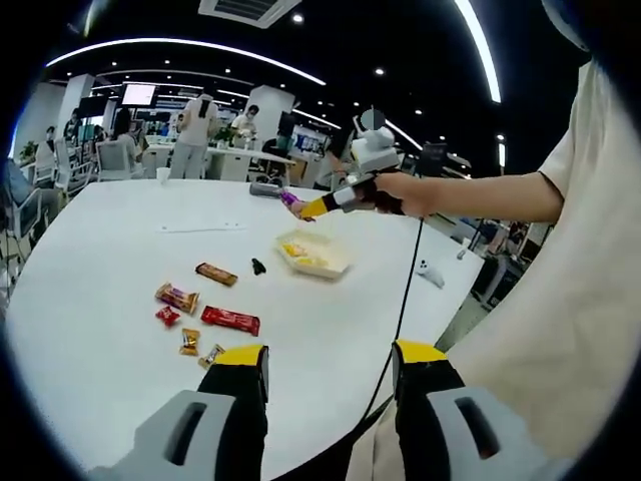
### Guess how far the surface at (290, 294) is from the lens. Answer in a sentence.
The depth is 42.2 cm.

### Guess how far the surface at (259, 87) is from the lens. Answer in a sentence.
The depth is 437.5 cm.

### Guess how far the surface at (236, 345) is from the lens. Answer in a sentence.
The depth is 27.1 cm.

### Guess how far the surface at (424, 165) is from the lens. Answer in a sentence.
The depth is 193.4 cm.

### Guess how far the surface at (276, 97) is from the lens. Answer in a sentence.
The depth is 462.6 cm.

